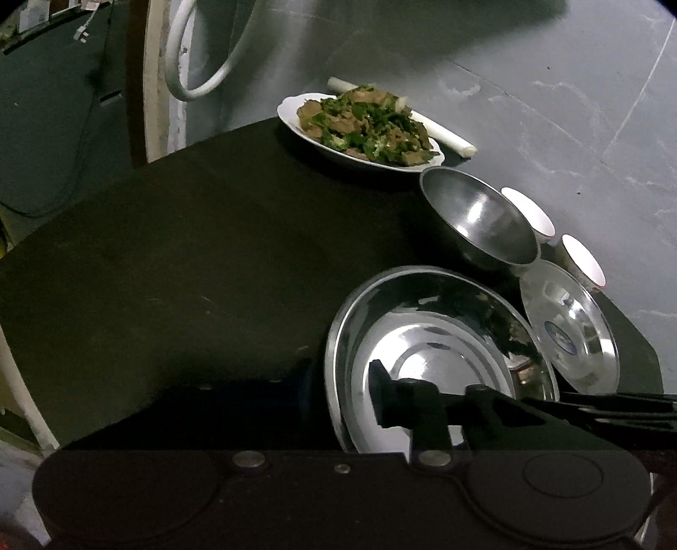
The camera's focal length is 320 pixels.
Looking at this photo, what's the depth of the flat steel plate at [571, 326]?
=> about 26.0 cm
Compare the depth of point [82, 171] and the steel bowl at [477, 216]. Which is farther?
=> point [82, 171]
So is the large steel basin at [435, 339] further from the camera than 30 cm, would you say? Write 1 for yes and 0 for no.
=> 0
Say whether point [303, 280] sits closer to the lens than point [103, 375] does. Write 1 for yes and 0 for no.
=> 0
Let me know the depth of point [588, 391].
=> about 20.7 cm
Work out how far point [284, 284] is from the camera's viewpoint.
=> about 19.5 cm
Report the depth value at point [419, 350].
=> about 18.0 cm
